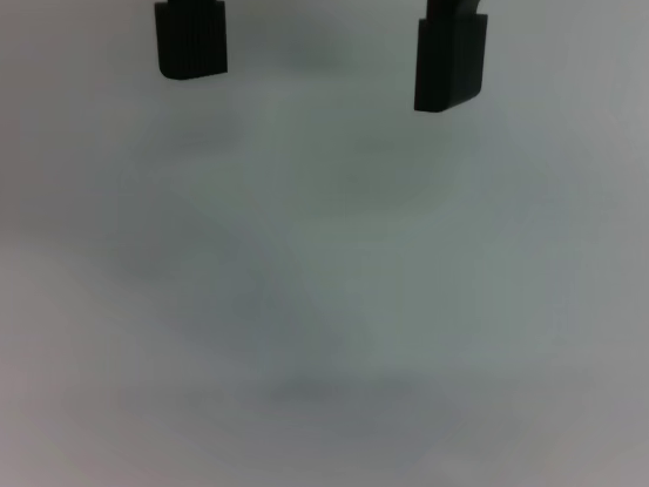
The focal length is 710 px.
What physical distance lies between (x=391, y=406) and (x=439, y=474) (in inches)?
0.87

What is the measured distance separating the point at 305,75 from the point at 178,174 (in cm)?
5.4

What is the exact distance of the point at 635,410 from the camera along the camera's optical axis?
19.9cm

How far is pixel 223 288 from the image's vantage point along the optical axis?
0.22m

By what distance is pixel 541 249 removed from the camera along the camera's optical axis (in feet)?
0.71

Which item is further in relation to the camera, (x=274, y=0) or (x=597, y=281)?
(x=274, y=0)

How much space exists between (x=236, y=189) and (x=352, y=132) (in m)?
0.04

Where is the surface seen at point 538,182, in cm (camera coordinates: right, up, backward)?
(6.6, 1.9, -22.2)

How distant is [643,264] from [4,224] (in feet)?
0.65

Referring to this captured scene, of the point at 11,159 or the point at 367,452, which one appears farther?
the point at 11,159

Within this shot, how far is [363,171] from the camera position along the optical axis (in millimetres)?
228

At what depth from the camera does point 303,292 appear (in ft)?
0.71

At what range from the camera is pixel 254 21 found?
0.25m

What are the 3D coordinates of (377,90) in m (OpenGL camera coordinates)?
(0.017, 0.051, -0.237)

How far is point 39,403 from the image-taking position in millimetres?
214

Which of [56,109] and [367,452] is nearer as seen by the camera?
[367,452]

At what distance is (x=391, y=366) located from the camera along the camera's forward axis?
0.21 meters

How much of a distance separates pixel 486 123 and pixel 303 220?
0.217 feet

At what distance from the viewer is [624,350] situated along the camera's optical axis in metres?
0.20

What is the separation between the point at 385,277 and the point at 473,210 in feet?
0.11

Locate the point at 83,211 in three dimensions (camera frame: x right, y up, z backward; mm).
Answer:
(-78, 10, -232)
